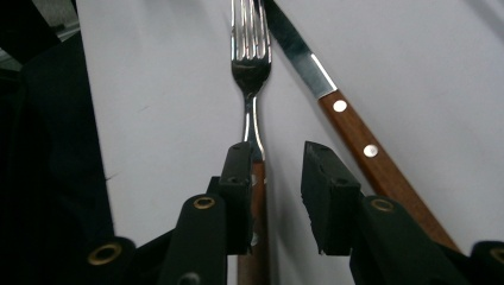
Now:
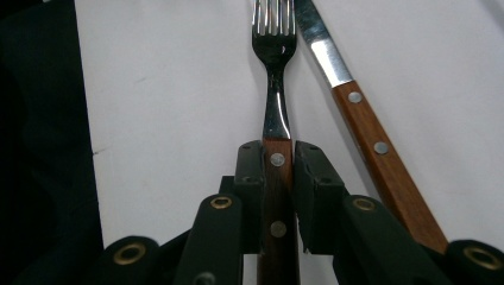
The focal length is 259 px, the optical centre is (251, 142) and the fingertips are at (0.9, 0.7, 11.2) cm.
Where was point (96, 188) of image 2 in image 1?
[111, 210]
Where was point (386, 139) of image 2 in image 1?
[376, 142]
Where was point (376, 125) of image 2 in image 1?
[364, 130]
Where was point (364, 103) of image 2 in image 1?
[349, 111]
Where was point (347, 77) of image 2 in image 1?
[331, 87]
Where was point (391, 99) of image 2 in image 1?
[378, 103]
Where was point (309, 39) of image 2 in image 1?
[291, 55]
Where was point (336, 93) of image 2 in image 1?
[322, 103]
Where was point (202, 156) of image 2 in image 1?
[202, 173]
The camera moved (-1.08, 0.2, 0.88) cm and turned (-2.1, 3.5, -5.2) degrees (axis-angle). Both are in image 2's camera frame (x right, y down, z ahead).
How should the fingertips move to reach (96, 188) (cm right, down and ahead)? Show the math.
Same point in image 1: (111, 210)
Lens distortion: small, but the shift is too small to rely on once the turn is undone
Estimated depth ≈ 12.2 cm
Right of the camera = (x - centre x) · depth / focal length = (96 - 251) · 12.2 / 259 = -7.3 cm
Down from the camera = (y - centre y) · depth / focal length = (188 - 142) · 12.2 / 259 = 2.2 cm
From the fingertips = (right, down, depth) - fingertips = (-7.3, 2.2, 12.2) - (0.9, 0.7, 11.2) = (-8.2, 1.5, 1.0) cm
Between the fingers? no
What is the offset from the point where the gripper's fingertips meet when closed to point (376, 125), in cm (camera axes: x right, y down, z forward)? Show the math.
Same point in image 1: (364, 130)
Lens distortion: small
Without the rotation = (364, 130) rotated by (2.1, -3.5, 5.2) degrees = (347, 130)
Parallax in x = 347 - 376 = -29 px
Pixels from centre = 347 - 251 = 96 px
Depth = (focal length · move right - pixels from centre · move ahead) / parallax = (259 · (-1.08) - 96 · 0.88) / (-29) = (-279.72 - 84.48) / (-29) = -364.2 / (-29) = 12.6 cm
Right of the camera = (x - centre x) · depth / focal length = (376 - 251) · 12.6 / 259 = 6.1 cm
Down from the camera = (y - centre y) · depth / focal length = (125 - 142) · 12.6 / 259 = -0.8 cm
From the fingertips = (right, down, depth) - fingertips = (6.1, -0.8, 12.6) - (0.9, 0.7, 11.2) = (5.2, -1.5, 1.4) cm
Between the fingers? no
